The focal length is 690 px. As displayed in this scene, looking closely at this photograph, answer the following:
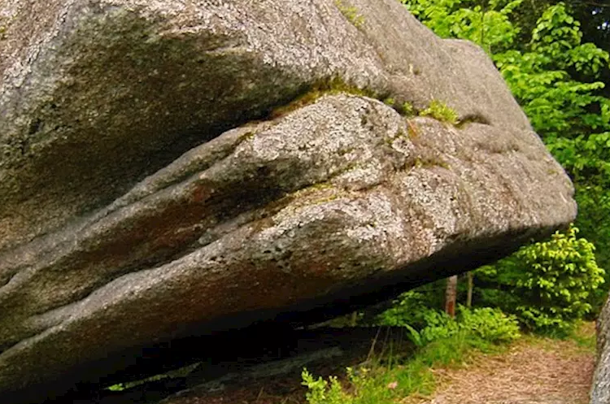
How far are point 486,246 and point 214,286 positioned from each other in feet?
9.29

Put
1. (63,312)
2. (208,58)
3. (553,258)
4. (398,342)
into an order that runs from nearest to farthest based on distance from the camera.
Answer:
(208,58)
(63,312)
(398,342)
(553,258)

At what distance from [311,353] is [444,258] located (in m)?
1.50

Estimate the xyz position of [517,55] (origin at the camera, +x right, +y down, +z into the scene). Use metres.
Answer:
(2.82, -1.96, 9.93)

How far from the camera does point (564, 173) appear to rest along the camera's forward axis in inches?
310

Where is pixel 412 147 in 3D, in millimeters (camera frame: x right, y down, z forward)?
(690, -352, 4702)

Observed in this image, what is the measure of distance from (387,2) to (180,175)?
120 inches

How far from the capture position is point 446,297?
9143 mm

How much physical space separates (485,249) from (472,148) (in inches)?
46.2

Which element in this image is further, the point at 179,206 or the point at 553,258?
the point at 553,258

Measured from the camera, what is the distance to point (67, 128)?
12.6ft

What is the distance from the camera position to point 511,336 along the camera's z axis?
277 inches

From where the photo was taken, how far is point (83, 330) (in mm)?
4521

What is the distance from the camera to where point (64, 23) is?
3.56m

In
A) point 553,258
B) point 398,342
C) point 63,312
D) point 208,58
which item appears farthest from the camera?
point 553,258

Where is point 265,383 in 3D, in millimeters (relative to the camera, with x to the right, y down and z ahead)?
(-317, 1446, 5475)

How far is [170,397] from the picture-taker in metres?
5.24

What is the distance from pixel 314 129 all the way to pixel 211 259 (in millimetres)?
964

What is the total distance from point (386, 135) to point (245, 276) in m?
1.27

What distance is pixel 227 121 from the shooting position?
4.16 meters

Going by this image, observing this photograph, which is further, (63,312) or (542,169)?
(542,169)

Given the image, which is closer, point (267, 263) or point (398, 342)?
point (267, 263)

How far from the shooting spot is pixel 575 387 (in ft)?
17.9
